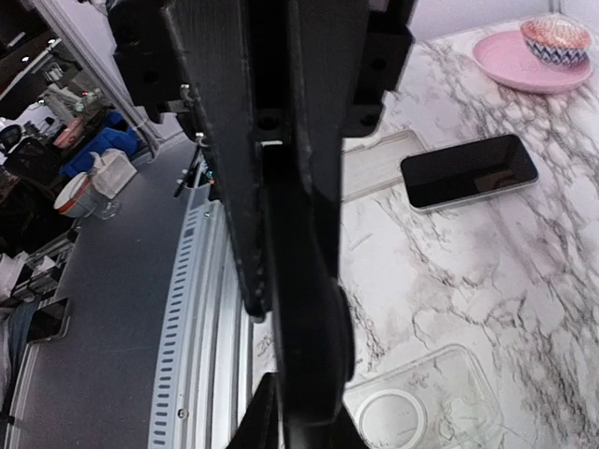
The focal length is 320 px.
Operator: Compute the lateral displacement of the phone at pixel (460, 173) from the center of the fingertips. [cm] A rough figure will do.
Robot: right by 17 centimeters
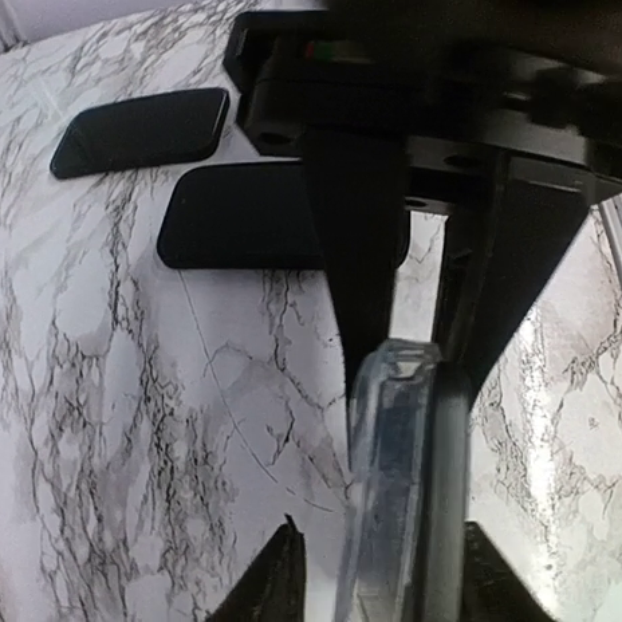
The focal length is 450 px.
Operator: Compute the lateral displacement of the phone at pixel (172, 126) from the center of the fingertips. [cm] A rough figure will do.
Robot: left by 15 centimeters
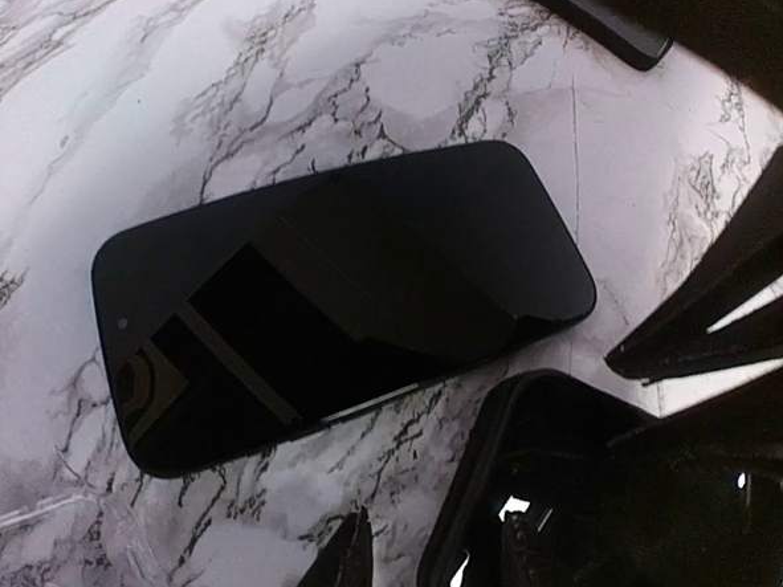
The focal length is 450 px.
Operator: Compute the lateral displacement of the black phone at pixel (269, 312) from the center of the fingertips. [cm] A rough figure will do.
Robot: left by 4 centimeters
